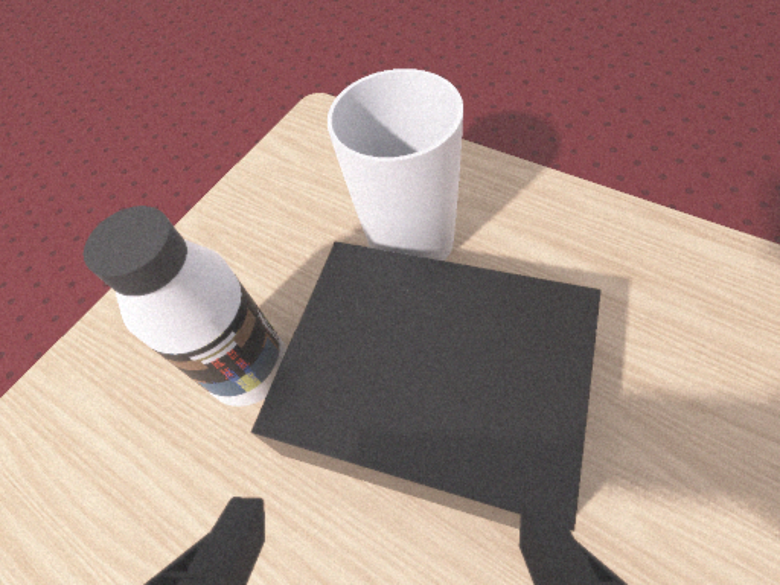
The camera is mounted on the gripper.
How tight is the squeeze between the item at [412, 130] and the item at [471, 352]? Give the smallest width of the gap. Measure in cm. 1.0 cm.
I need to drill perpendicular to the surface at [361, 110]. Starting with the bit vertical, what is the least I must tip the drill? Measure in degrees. 88 degrees.
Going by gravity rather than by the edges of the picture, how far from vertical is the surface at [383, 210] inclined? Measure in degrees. 3 degrees.
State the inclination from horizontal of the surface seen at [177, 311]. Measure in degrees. 67 degrees.
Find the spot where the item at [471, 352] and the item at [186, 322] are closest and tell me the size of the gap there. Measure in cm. 1.5 cm.
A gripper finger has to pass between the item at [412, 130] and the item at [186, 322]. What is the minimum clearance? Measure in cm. 6.6 cm.
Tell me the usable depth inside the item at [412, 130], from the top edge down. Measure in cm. 8.5 cm.
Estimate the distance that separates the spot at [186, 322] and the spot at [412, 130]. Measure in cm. 14.8 cm.
